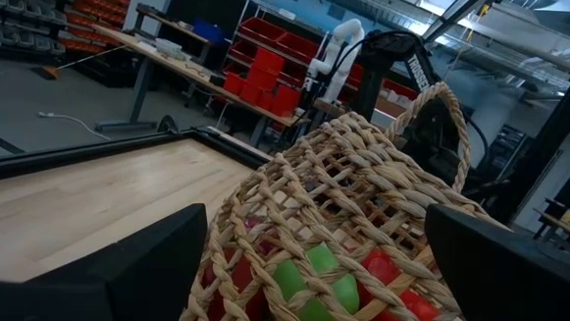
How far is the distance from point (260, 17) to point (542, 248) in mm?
4514

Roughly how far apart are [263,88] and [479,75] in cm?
372.9

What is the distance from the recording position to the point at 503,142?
14.626 feet

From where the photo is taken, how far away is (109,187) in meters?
0.443

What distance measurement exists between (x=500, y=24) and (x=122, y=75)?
176.04 inches

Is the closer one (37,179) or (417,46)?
(37,179)

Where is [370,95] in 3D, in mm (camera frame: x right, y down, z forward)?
(191, -144, 706)

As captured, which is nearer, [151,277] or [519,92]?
[151,277]

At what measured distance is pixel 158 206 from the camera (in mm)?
451

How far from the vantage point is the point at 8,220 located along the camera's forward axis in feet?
1.046

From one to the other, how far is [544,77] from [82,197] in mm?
5147

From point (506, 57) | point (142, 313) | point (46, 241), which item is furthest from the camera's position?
point (506, 57)

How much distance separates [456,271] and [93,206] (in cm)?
41.6

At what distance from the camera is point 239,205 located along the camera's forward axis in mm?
202

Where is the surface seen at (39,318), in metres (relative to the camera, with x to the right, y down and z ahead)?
(-0.035, 0.022, 0.045)

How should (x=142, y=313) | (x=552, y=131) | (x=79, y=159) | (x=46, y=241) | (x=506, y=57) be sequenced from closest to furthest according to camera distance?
(x=142, y=313) < (x=46, y=241) < (x=79, y=159) < (x=552, y=131) < (x=506, y=57)

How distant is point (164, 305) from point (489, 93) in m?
5.425

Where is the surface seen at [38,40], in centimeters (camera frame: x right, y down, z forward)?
(-253.1, -123.0, 331.6)

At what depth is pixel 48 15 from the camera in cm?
331.1

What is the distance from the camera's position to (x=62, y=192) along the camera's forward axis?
0.390 meters

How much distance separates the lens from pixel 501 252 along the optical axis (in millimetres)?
72

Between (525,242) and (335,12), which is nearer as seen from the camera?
(525,242)

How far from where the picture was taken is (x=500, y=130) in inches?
175.98
